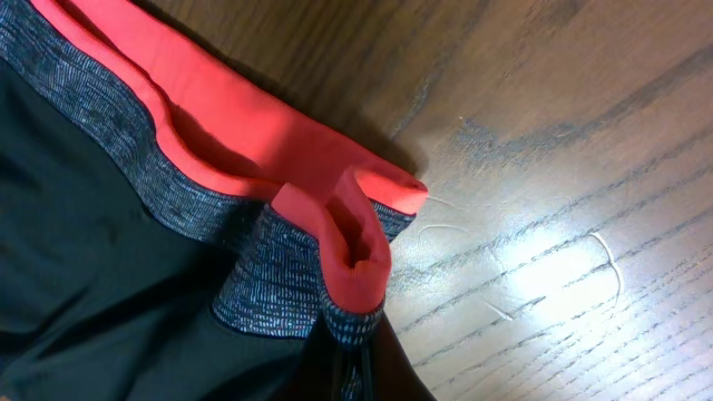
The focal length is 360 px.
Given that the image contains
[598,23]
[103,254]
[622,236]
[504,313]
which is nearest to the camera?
[598,23]

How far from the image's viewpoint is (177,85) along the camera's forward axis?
150 millimetres

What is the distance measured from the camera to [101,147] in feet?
0.542

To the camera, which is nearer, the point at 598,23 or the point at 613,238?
the point at 598,23

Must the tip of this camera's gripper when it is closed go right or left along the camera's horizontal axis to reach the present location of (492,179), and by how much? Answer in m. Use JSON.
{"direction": "right", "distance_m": 0.055}

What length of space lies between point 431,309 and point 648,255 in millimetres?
89

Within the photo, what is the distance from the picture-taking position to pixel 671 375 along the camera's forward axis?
155 mm

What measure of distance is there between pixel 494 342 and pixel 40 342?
9.98 inches

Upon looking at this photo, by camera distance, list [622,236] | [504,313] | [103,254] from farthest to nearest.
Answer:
[103,254]
[504,313]
[622,236]

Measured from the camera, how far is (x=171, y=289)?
0.600ft

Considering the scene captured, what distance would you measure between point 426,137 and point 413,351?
106mm

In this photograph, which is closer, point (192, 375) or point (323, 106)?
point (323, 106)

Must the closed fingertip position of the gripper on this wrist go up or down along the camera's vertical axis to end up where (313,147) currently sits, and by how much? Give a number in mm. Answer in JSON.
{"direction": "up", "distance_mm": 56}

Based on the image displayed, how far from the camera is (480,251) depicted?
153 millimetres

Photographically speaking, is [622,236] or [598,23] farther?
[622,236]

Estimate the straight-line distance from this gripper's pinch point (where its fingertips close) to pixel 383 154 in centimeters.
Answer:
7.5

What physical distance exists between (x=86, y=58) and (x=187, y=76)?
0.043m

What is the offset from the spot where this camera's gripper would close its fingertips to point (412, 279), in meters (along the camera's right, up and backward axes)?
(0.027, -0.002, -0.069)

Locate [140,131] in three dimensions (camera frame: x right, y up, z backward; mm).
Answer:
(-92, 29, -156)

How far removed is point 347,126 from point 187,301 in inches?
4.70

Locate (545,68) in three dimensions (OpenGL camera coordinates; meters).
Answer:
(0.067, 0.045, -0.125)

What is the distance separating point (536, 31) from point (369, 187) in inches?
3.09

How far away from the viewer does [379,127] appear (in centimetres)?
14.3

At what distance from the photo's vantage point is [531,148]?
135 mm

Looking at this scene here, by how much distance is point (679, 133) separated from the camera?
4.85 inches

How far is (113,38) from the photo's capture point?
147 mm

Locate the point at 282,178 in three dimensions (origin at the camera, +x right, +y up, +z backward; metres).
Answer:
(-0.030, 0.008, -0.153)
